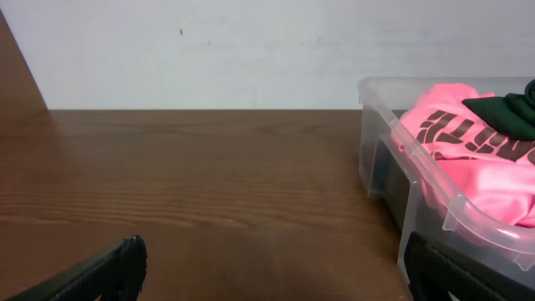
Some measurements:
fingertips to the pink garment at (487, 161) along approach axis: 10.4cm
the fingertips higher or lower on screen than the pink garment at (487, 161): Lower
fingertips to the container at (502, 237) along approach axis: 3.8cm
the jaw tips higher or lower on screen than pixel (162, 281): Higher
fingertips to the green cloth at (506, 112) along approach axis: 16.8cm
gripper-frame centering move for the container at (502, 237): Right: 12.5cm, down: 3.2cm
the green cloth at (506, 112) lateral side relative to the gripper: Right
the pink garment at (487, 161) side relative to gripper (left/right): Right
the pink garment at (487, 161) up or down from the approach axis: Down
